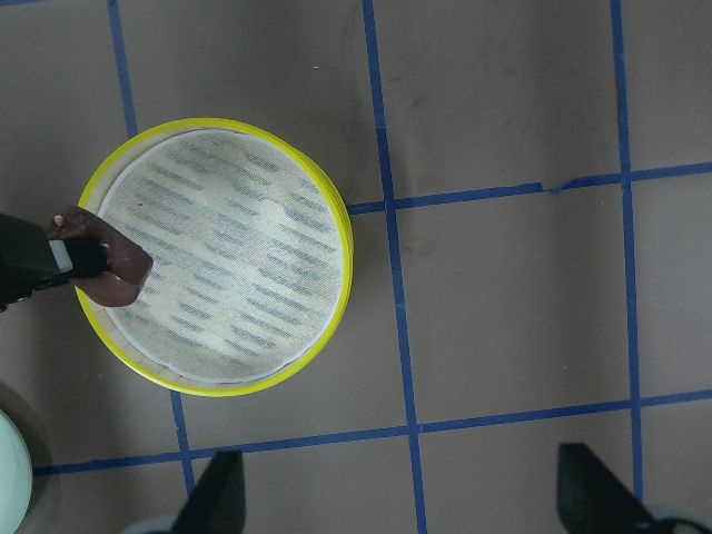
Along the viewing direction, how far away is the spot at pixel 315,152?
I'd say 0.505 metres.
Looking at this photo, what's the depth of the spot at pixel 210,312?
0.443 metres or so.
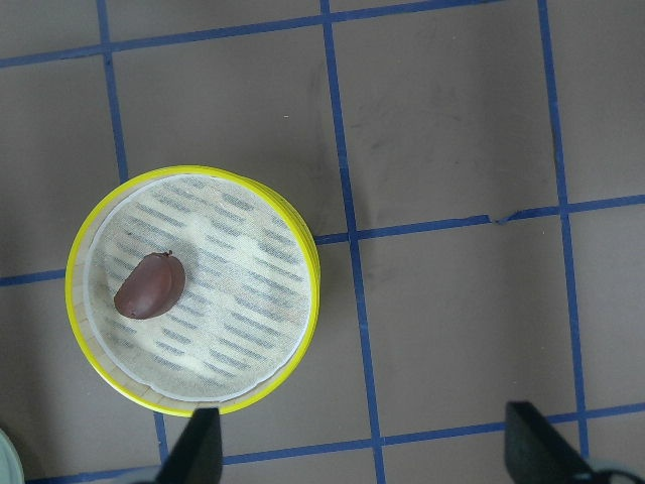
Along the viewing direction, how far away is the spot at pixel 376,389?
I'd say 0.530 metres.
Looking at this photo, what's the depth of the spot at pixel 575,119?
0.508 metres or so.
